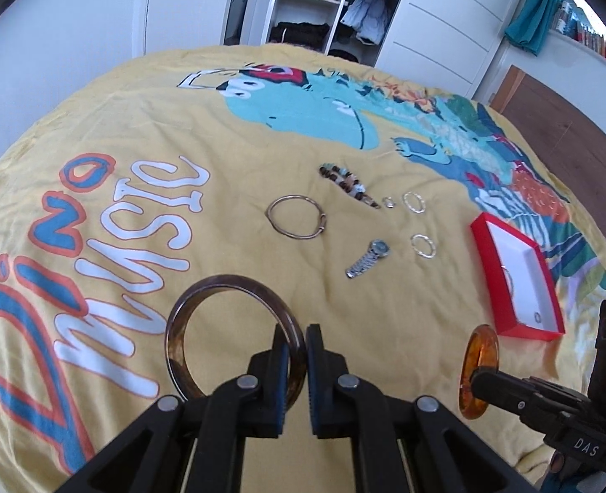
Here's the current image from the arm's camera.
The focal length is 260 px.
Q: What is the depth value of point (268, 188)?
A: That's 31.2 cm.
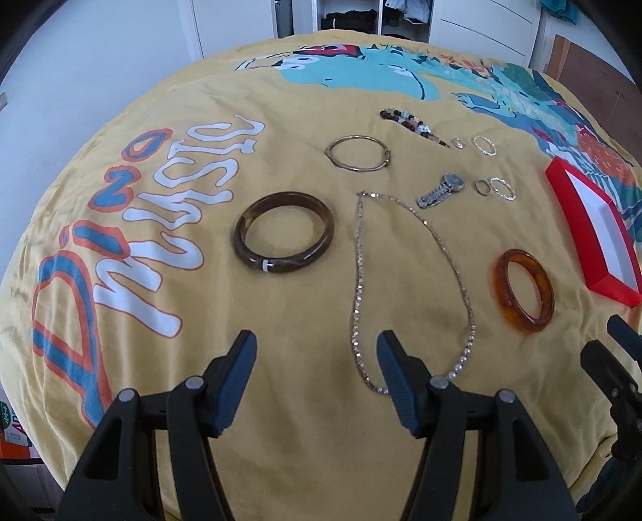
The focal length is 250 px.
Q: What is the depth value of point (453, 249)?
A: That's 17.3 cm.
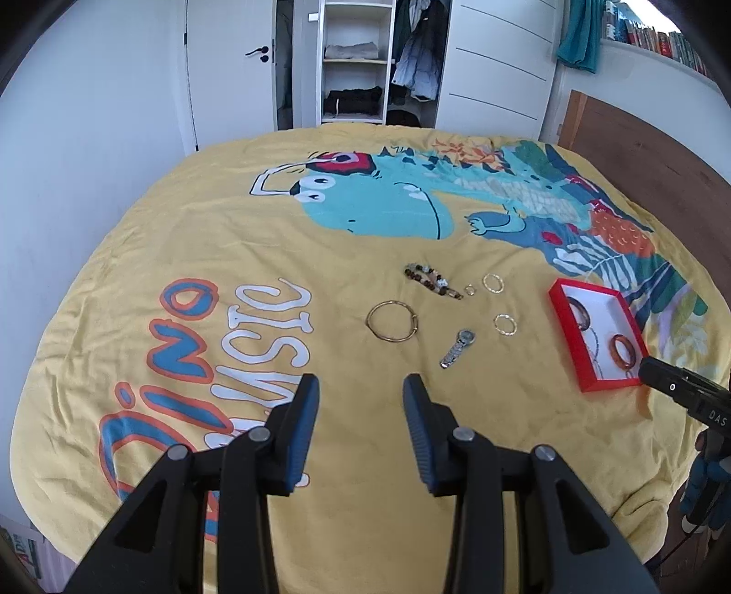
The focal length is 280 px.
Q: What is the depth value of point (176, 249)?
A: That's 44.8 cm.
